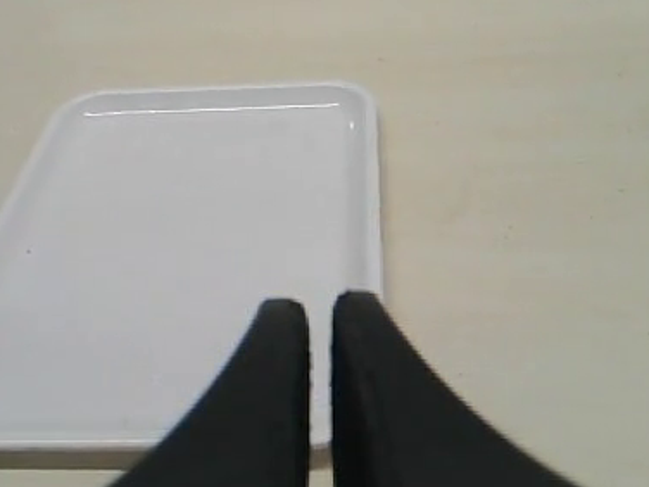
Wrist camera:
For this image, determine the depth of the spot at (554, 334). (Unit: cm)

38.4 cm.

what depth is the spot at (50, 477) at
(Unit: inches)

13.3 in.

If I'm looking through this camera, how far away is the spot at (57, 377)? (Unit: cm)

37.2 cm.

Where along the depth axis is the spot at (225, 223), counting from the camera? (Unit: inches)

17.6 in.

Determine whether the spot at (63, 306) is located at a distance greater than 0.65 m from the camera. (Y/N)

N.

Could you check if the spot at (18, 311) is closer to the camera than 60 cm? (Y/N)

Y.

